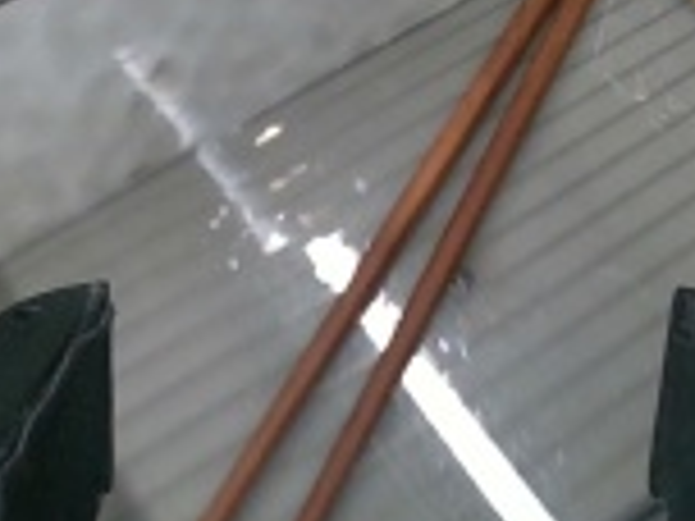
Query: how far apart pixel x=226, y=468 and pixel x=139, y=363
(in millimeters)
Result: 35
Query: Pixel x=582, y=395 — depth in millimeters?
Result: 230
Query: From where this photo was taken, how far away is pixel x=144, y=271 in millimeters?
Result: 253
Query: I want to know how far pixel x=226, y=468 is from the camera. (in millimeters)
Result: 224
Query: What is the direct line distance between pixel x=582, y=395 and pixel x=6, y=258 in millimeters?
Result: 149
Query: Camera-to-pixel x=70, y=276 range in millimeters?
Result: 253
